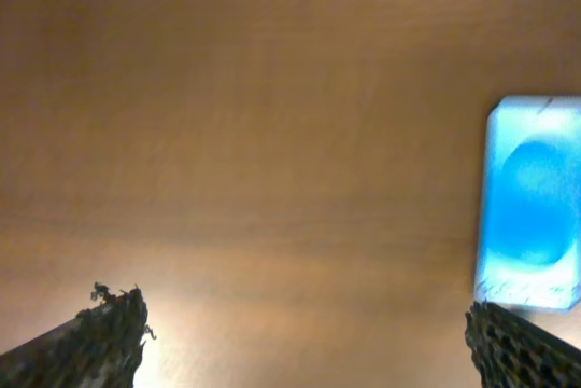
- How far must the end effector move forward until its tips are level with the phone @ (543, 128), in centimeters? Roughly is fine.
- 20 cm
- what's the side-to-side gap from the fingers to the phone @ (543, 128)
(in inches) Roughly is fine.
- 7 in right
